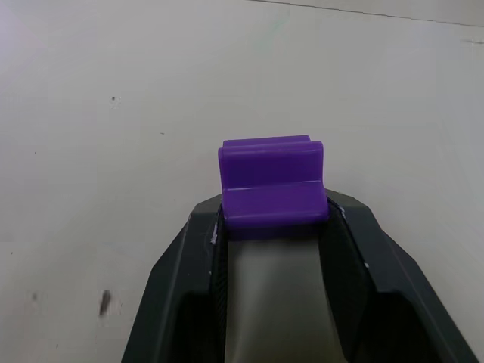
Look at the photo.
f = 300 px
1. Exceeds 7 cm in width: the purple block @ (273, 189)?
Nope.
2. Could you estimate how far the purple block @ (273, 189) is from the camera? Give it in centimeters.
From the viewpoint of this photo, the purple block @ (273, 189) is 8.5 cm away.
